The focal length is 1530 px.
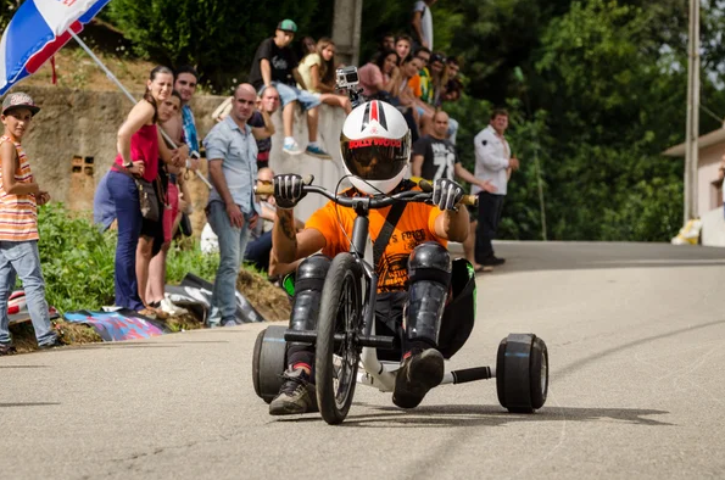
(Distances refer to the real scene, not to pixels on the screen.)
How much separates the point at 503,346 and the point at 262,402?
49.1 inches

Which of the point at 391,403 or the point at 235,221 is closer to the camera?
the point at 391,403

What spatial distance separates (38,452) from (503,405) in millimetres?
2469

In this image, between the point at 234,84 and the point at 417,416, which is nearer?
the point at 417,416

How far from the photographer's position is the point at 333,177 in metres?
19.1

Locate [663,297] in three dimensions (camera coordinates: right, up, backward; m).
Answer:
(3.14, -0.60, -15.95)

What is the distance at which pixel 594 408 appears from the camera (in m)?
7.66

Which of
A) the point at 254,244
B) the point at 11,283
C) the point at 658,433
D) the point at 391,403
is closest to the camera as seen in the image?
the point at 658,433

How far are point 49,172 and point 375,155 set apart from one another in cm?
996

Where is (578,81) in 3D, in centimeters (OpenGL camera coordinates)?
(749, 553, -5319)

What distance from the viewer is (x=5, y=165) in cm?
1016

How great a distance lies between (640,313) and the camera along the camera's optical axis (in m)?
14.2

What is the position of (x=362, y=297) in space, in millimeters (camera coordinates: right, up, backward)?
(0, -259, -6844)

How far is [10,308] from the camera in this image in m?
10.5

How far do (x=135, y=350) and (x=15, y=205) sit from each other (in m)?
1.26

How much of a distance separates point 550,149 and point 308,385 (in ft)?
150

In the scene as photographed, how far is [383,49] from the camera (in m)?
19.1

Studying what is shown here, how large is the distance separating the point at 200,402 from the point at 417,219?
4.68 feet

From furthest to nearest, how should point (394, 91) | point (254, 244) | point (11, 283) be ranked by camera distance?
point (394, 91) → point (254, 244) → point (11, 283)

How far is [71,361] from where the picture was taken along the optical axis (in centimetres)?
952

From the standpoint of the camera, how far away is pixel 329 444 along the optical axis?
6.23 m

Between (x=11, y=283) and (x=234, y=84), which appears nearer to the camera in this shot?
(x=11, y=283)

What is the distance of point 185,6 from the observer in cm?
1897
